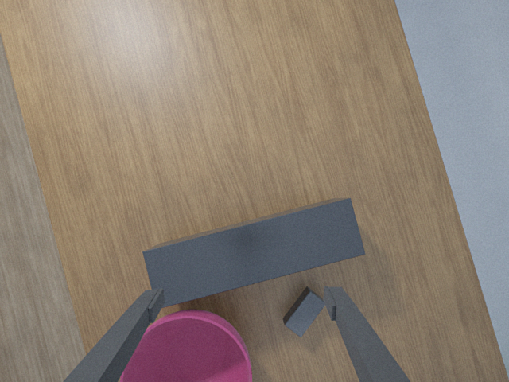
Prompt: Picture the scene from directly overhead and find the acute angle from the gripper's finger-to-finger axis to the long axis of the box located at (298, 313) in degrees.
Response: About 51 degrees.

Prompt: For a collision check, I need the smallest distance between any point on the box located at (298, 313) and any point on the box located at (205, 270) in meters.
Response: About 0.039 metres.

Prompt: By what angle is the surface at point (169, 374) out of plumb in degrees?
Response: About 51 degrees.

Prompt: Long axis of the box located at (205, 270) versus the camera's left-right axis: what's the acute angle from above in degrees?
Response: About 14 degrees.

